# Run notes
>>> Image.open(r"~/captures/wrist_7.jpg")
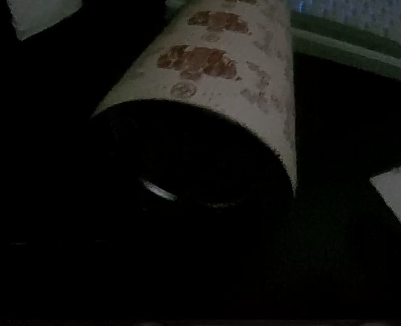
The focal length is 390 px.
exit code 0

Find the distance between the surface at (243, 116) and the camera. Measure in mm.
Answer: Approx. 116 millimeters
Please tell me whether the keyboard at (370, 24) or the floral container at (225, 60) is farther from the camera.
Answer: The keyboard
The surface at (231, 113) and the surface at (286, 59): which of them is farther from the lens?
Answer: The surface at (286, 59)
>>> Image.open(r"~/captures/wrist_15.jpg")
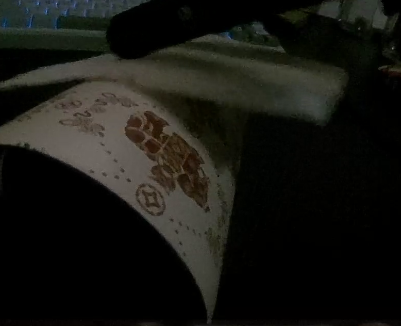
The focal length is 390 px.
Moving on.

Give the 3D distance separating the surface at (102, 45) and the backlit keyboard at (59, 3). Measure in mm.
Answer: Approx. 69 millimeters
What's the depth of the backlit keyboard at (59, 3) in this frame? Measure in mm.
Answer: Approx. 326 millimeters
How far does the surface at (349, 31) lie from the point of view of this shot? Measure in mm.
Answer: Approx. 655 millimeters
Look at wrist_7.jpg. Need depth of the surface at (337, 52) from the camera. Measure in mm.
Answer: Approx. 276 millimeters
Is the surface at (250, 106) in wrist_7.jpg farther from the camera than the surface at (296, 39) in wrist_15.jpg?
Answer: No
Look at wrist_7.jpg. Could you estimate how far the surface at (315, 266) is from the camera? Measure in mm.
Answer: Approx. 173 millimeters
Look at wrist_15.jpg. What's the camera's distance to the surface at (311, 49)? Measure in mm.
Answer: Approx. 477 millimeters
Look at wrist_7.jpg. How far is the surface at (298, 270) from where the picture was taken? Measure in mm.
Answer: Approx. 171 millimeters
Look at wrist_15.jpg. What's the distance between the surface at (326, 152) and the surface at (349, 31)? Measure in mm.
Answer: Approx. 488 millimeters
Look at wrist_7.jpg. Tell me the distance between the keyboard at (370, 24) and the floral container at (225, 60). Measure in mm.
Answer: Approx. 225 millimeters
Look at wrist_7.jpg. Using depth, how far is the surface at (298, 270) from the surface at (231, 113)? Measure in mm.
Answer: Approx. 94 millimeters
